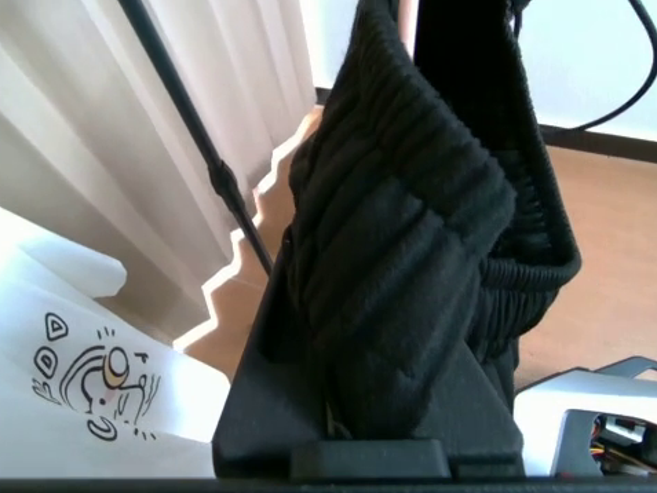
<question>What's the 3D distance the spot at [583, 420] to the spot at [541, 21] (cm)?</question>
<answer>Straight line: 99.2 cm.</answer>
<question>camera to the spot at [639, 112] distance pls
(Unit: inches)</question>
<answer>52.3 in, roughly.</answer>
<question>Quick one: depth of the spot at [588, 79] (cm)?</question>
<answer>The camera is 128.9 cm from the spot at [588, 79].</answer>
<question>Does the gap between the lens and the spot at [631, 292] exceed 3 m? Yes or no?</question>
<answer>no</answer>
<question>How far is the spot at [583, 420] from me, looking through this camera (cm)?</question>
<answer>90.5 cm, roughly.</answer>
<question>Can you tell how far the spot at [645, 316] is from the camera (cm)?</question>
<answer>It's 123.7 cm away.</answer>
